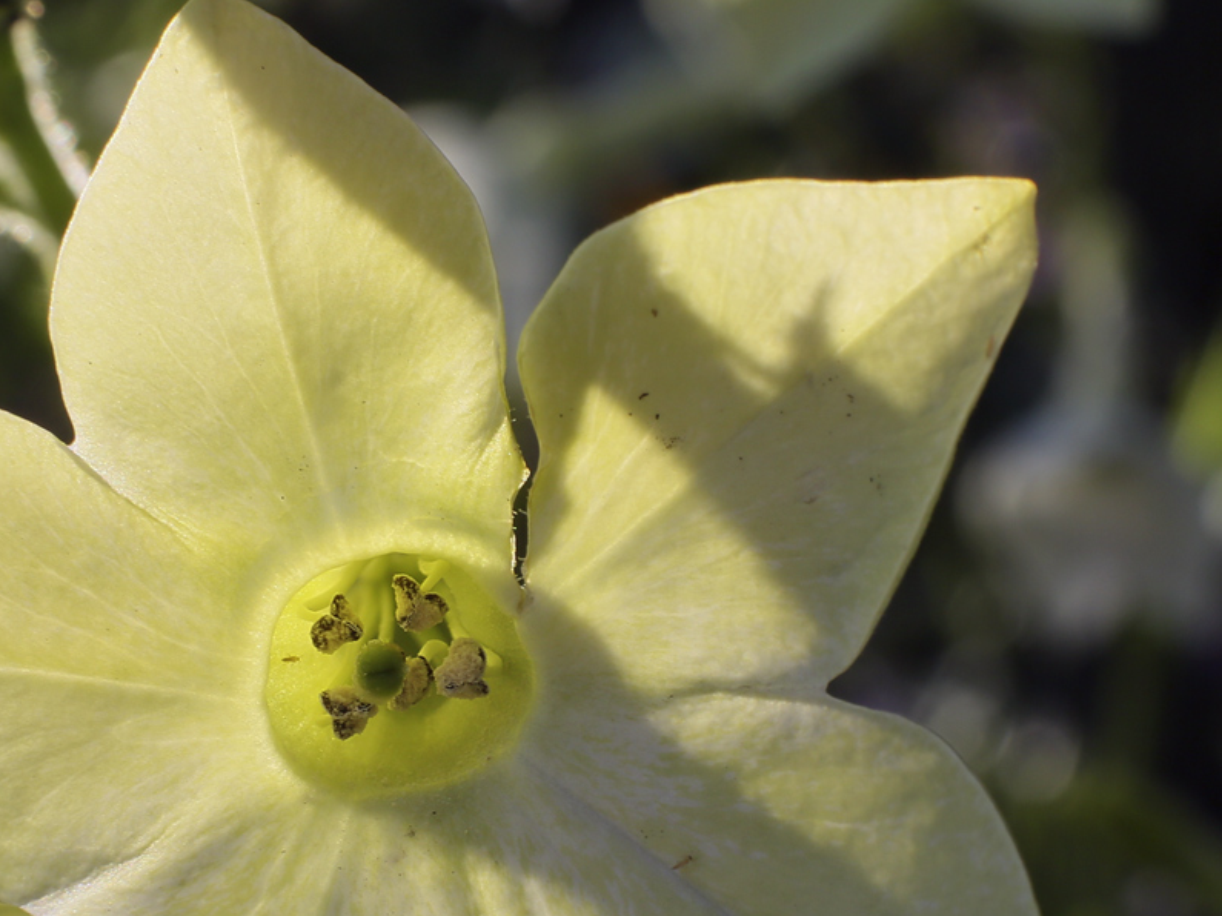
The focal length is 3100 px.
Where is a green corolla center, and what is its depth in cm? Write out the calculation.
Pixel: (394, 677)
Edges: (268, 692), (526, 660)
Span in the image = √((526 − 268)² + (692 − 660)²) = 260 px
Real span ≈ 1.1 cm
Distance from the camera = focal length × real span / span in the image = 3100 × 1.1 / 260 = 13.1 cm
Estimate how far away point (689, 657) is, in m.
0.11
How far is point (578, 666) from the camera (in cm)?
11.8
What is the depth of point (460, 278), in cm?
10.9
